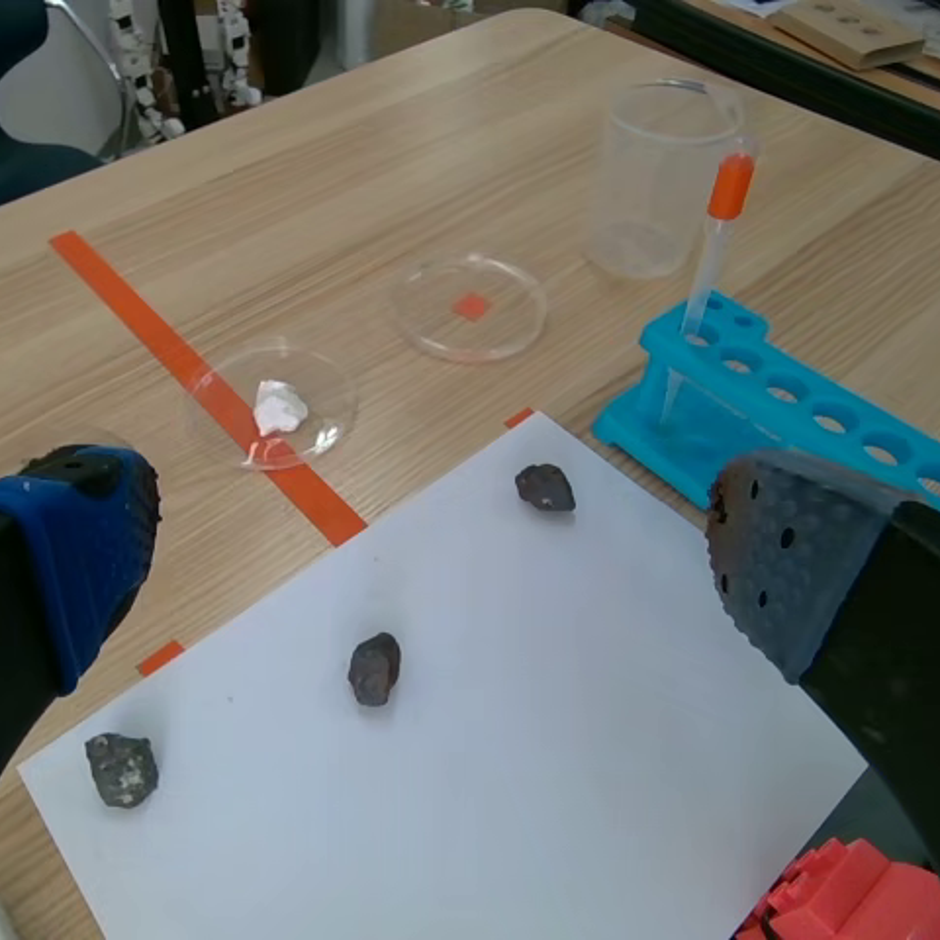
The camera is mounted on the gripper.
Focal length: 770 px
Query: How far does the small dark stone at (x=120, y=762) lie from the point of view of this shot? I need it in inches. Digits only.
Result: 11.0
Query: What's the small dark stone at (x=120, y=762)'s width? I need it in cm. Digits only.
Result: 2.1
